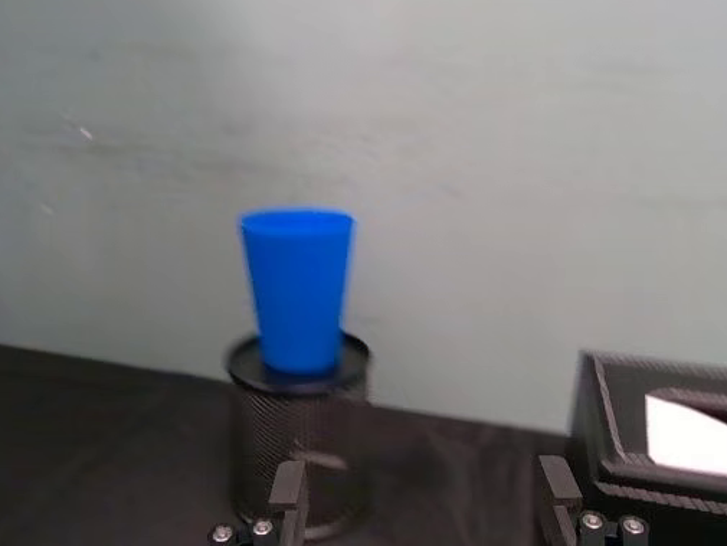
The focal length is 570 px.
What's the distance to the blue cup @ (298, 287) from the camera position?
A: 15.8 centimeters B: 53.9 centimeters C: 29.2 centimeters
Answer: C
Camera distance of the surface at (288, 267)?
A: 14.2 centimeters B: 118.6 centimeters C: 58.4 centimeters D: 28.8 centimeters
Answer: D
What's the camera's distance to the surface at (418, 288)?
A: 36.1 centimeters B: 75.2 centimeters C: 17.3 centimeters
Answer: B
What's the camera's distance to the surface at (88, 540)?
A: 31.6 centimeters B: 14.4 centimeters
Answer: A
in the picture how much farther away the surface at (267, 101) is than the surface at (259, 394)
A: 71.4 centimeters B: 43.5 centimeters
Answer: B
